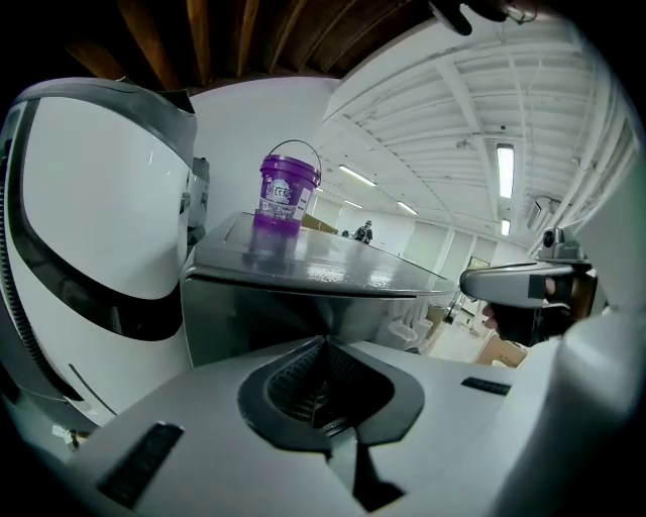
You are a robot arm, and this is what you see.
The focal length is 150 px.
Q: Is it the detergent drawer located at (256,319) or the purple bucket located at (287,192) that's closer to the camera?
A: detergent drawer
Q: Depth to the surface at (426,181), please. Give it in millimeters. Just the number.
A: 2861
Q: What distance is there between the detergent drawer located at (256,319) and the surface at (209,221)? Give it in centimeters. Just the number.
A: 143.5
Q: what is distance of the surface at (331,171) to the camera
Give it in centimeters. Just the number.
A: 377.3
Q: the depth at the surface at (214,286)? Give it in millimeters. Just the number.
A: 74
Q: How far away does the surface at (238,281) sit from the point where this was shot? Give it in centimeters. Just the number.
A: 7.9
